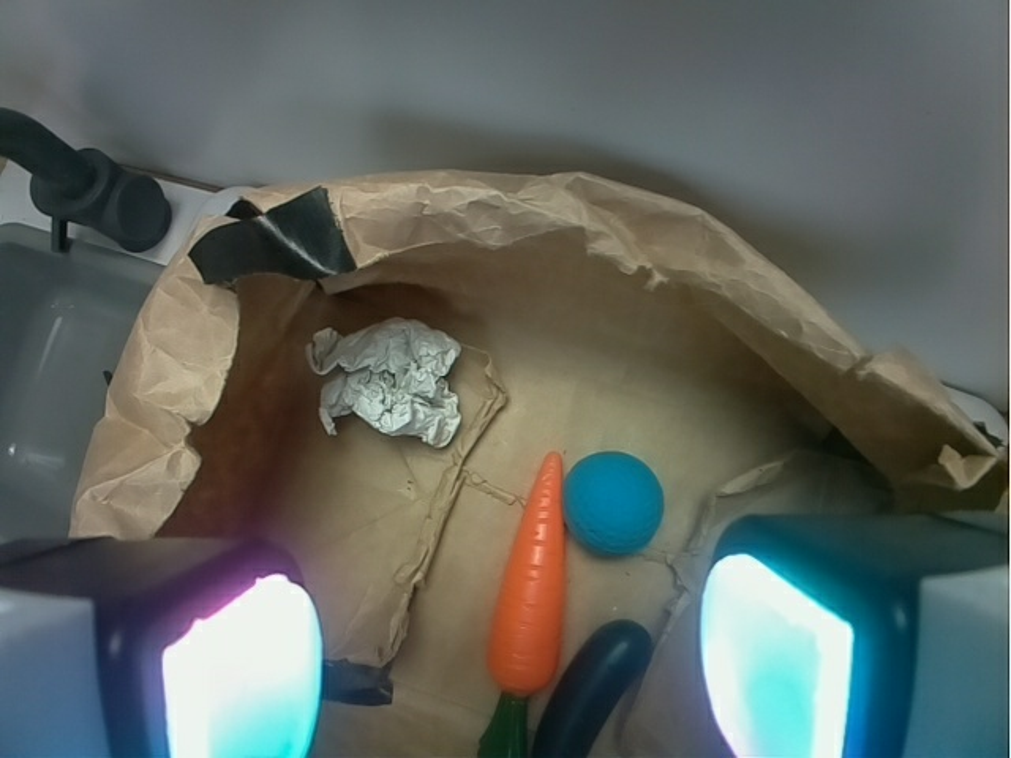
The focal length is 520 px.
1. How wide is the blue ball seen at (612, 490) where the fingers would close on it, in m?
0.038
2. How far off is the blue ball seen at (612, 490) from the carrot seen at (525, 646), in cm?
7.1
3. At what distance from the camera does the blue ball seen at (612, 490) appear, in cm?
20.0
